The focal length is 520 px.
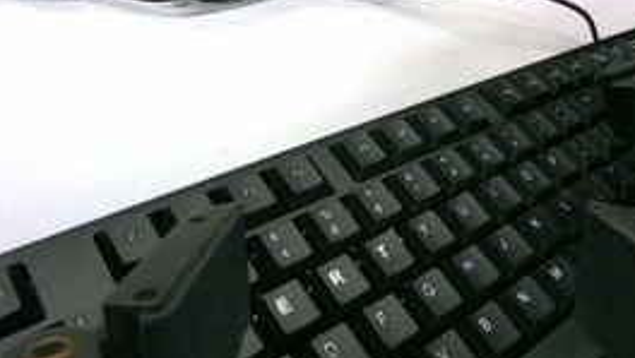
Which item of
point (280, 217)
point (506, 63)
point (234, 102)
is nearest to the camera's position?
point (280, 217)

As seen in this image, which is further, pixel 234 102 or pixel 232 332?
pixel 234 102

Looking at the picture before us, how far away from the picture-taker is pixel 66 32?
0.25m

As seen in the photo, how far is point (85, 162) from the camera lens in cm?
20.2

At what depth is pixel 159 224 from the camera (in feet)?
0.55

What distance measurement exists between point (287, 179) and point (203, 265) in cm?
10.1

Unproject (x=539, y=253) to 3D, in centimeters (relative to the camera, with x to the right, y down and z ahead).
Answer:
(8.2, 2.7, 18.3)

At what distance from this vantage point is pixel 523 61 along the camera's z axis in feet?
0.98

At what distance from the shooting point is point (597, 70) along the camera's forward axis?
10.38 inches

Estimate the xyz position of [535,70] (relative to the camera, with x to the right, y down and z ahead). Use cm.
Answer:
(10.9, -5.4, 25.2)

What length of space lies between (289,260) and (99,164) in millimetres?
88

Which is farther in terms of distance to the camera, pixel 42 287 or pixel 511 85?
pixel 511 85

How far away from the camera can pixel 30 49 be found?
236 mm

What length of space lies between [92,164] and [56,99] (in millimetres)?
38

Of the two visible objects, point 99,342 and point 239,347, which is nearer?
point 99,342

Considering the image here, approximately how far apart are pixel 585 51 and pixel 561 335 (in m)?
0.18

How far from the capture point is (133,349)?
2.66 inches

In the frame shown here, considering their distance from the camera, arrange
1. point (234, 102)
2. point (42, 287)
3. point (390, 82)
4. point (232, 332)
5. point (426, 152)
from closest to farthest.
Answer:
point (232, 332) < point (42, 287) < point (426, 152) < point (234, 102) < point (390, 82)

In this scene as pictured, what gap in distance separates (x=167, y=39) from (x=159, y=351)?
213 millimetres

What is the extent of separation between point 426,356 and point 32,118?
0.558ft

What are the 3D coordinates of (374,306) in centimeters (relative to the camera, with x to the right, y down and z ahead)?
(1.7, 3.9, 15.7)

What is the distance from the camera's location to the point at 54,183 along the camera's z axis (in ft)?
0.63

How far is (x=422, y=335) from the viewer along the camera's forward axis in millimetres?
156
